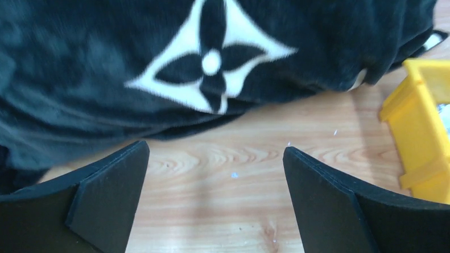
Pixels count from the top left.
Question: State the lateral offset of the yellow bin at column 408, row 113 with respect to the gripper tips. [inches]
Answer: 8.7 inches right

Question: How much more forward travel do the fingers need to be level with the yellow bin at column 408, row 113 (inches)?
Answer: ~4.1 inches

